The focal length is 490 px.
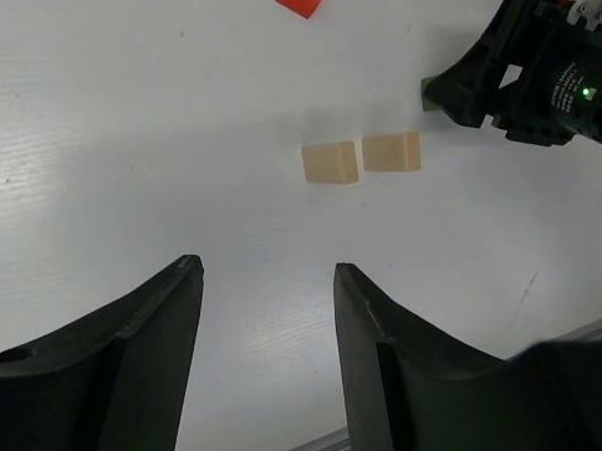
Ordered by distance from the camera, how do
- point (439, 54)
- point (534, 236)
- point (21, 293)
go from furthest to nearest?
point (534, 236), point (439, 54), point (21, 293)

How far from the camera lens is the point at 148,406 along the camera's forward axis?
9.6 centimetres

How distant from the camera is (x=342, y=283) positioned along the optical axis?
0.126 metres

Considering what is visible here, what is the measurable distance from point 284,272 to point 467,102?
7.58 inches

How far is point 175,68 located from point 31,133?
10.8cm

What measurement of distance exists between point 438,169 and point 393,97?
82 mm

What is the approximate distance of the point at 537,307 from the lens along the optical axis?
54.0cm

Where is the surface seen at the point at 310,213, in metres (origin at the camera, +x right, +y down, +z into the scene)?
(0.007, -0.010, 0.408)

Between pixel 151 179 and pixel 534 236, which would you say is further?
pixel 534 236

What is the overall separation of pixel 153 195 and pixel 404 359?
0.306 m

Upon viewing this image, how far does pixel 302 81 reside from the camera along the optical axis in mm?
394

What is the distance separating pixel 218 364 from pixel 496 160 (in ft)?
1.091

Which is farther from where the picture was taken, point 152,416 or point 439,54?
point 439,54

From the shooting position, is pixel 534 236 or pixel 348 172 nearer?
pixel 348 172

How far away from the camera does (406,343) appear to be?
0.276ft

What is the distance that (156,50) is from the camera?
342mm

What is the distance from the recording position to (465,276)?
0.490 m

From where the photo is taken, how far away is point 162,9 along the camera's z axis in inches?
13.44

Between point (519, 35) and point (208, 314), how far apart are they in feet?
0.987

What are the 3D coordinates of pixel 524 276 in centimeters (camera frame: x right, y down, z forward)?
(23.7, 5.4, 52.6)

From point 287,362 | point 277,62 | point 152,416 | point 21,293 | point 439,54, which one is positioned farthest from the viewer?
point 439,54

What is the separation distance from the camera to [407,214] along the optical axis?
0.451 meters

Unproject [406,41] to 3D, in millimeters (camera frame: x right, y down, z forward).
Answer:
(93, -164, 433)
